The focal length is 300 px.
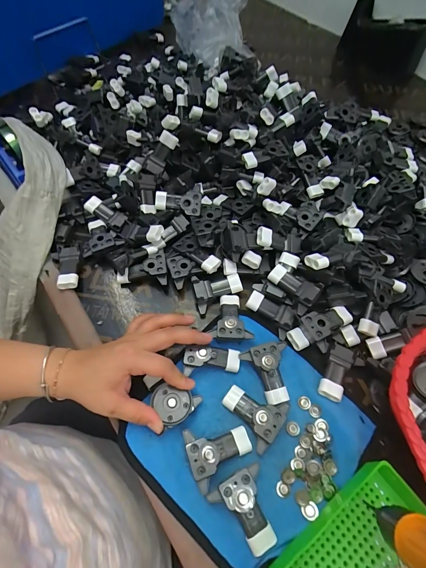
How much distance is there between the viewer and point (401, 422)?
0.249m

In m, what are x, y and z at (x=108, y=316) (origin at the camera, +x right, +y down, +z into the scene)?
(-0.136, 0.043, 0.386)

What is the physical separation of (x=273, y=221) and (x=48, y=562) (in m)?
0.409

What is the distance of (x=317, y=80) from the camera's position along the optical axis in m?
0.691

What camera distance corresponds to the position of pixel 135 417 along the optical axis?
29.1 cm

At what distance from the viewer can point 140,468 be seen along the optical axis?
298mm

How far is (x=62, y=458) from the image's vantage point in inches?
12.22

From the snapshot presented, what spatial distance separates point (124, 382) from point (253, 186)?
1.101 feet

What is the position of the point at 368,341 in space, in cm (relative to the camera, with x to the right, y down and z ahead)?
(19.0, 7.1, 36.1)

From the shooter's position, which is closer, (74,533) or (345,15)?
(74,533)

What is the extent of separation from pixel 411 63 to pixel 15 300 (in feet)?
3.089

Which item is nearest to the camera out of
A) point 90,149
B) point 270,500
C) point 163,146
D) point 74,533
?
point 74,533

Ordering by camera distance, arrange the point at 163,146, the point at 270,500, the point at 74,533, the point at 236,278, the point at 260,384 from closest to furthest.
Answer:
the point at 74,533 < the point at 270,500 < the point at 260,384 < the point at 236,278 < the point at 163,146

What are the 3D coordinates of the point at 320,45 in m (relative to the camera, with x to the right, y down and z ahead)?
(0.277, -0.614, 0.764)

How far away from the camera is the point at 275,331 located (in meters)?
0.378

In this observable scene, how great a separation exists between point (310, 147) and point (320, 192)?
97 millimetres

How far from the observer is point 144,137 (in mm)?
465

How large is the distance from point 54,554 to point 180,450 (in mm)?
125

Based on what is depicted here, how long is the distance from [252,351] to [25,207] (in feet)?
1.163

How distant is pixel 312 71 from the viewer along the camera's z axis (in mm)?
713

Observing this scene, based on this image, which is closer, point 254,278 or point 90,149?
point 254,278

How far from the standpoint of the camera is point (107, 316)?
1.266 feet

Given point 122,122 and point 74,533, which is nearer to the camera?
point 74,533
